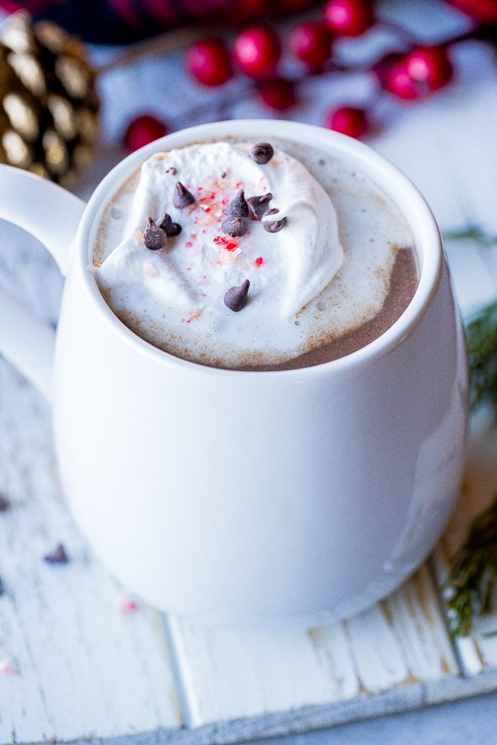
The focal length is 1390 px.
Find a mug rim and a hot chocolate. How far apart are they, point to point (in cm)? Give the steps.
Mug rim: at (299, 136), depth ≈ 33.2 cm
Hot chocolate: at (255, 255), depth ≈ 30.5 cm
Gap in the image plane ≈ 3.3 cm
Depth gap = 33.2 - 30.5 = 2.7 cm
Distance = sqrt(gap in the image plane^2 + depth gap^2) = sqrt(3.3^2 + 2.7^2) = 4.3 cm
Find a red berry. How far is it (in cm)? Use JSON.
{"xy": [257, 51], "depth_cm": 48.0}
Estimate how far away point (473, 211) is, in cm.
45.4
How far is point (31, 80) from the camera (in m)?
0.45
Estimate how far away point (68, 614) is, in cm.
36.3
